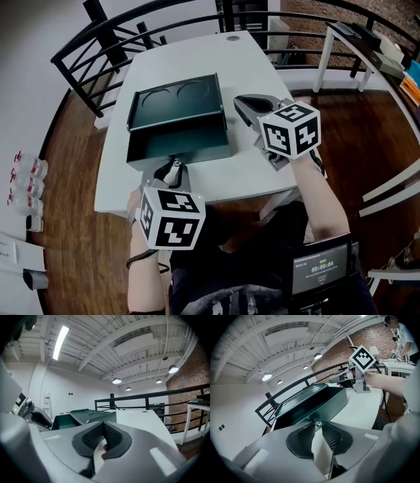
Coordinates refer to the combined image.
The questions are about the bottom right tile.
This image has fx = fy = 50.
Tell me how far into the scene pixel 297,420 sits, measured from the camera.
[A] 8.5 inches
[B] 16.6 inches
A
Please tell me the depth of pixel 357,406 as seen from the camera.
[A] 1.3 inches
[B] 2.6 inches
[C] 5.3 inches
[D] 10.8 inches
C
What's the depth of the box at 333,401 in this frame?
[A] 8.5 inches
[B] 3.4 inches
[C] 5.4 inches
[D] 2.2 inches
C
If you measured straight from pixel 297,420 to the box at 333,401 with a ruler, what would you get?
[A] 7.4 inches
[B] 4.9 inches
A
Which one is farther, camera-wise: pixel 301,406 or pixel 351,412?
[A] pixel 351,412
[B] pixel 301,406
B
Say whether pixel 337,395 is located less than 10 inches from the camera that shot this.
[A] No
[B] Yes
B
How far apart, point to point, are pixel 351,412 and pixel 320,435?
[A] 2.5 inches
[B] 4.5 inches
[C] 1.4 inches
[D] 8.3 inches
B
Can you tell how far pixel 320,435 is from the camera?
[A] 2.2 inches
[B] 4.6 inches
B
